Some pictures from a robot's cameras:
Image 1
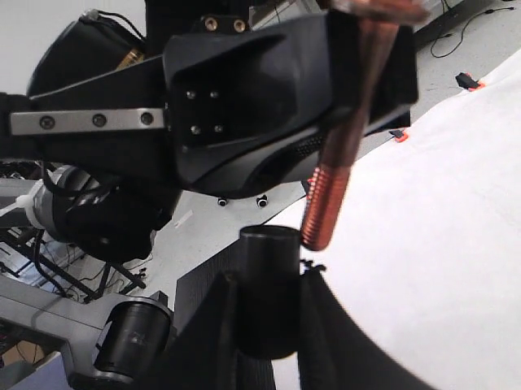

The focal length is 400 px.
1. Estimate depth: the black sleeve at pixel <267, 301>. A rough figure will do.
The black sleeve at pixel <267, 301> sits about 0.10 metres away.
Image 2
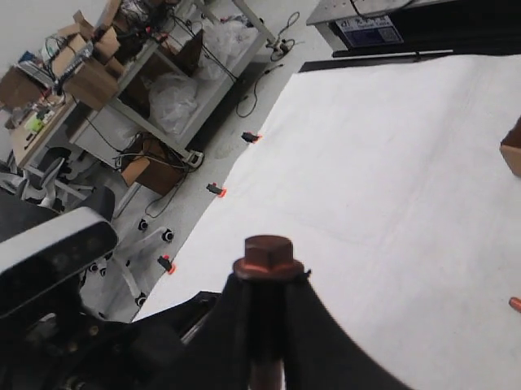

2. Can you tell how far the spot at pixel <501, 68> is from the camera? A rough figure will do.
I'd estimate 0.50 metres.
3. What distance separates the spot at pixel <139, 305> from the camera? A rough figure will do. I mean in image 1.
The camera is 0.45 metres from the spot at pixel <139, 305>.
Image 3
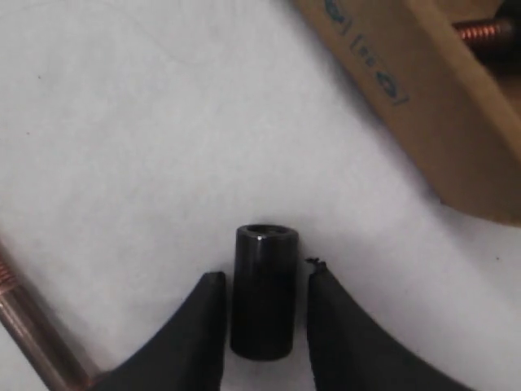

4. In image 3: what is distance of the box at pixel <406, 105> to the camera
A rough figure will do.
Close to 0.10 metres.
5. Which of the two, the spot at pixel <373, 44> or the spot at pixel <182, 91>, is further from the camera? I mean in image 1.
The spot at pixel <182, 91> is farther.
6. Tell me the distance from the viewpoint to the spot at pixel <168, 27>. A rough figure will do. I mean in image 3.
It's roughly 0.12 metres from the lens.
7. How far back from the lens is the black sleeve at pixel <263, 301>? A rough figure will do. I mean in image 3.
It's about 0.11 metres away.
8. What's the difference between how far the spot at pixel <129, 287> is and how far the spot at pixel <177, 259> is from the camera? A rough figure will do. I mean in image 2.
1.41 metres farther.
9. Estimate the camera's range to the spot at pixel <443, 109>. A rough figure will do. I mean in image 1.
Roughly 0.60 metres from the viewpoint.
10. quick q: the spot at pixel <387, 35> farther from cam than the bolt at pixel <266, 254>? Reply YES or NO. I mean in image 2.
YES.
